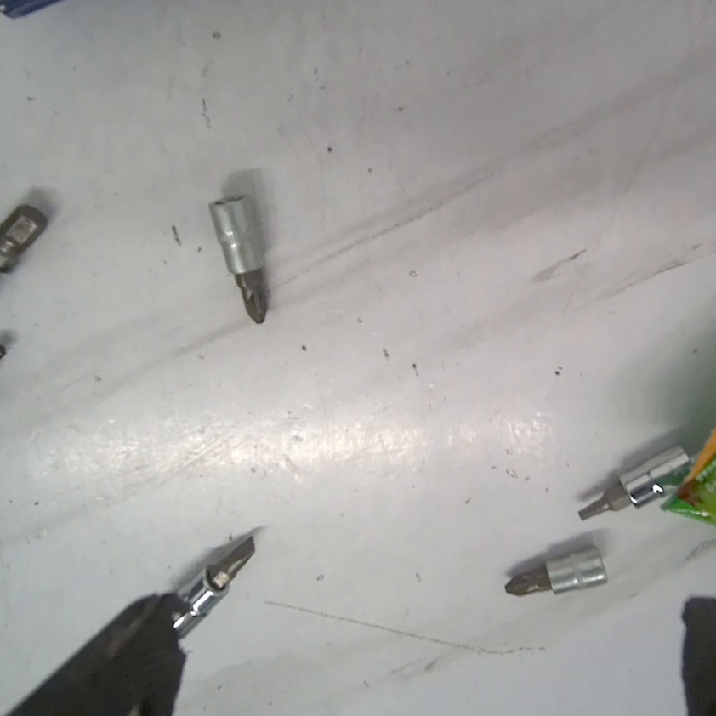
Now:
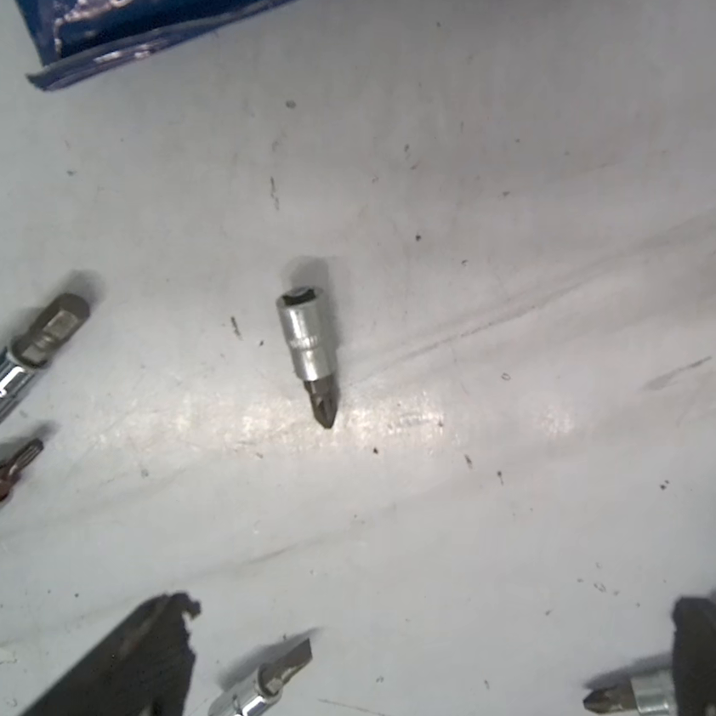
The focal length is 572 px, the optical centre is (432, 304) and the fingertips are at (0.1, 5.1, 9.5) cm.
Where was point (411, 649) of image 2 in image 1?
[347, 544]
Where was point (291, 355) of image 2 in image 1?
[223, 254]
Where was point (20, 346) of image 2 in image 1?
out of view
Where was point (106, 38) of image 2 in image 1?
out of view
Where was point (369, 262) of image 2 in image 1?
[289, 172]
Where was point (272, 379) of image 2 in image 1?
[210, 283]
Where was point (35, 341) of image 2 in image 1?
out of view
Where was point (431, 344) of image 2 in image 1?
[346, 246]
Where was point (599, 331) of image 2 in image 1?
[489, 229]
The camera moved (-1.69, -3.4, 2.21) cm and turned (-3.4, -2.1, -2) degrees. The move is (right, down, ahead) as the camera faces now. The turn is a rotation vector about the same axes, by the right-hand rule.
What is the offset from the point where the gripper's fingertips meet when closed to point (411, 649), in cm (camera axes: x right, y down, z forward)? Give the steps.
In image 1: (347, 544)
Lens distortion: small
With the camera's turn undone = (347, 544) rotated by (3.4, 2.1, 2) degrees = (362, 501)
Shift in y = 501 − 649 = -148 px
Pixels from centre = 501 − 304 = 197 px
Depth = (focal length × move down − pixels from centre × move ahead) / shift = (572 × (-3.4) − 197 × 2.21) / (-148) = (-1944.8 − 435.37) / (-148) = -2380.17 / (-148) = 16.1 cm
Right of the camera ≈ -0.6 cm
Down from the camera ≈ 9.1 cm
From the fingertips = (right, down, depth) − fingertips = (-0.6, 9.1, 16.1) − (0.1, 5.1, 9.5) = (-0.7, 4.0, 6.6) cm
Between the fingers? no
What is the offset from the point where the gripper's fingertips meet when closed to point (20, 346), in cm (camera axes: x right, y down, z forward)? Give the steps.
In image 1: out of view, so can't triangulate
Estimated depth ≈ 12.8 cm
Right of the camera = (x − centre x) × depth / focal length = (20 − 432) × 12.8 / 572 = -9.2 cm
Down from the camera = (y − centre y) × depth / focal length = (346 − 304) × 12.8 / 572 = 0.9 cm
From the fingertips = (right, down, depth) − fingertips = (-9.2, 0.9, 12.8) − (0.1, 5.1, 9.5) = (-9.3, -4.2, 3.3) cm
Between the fingers? no
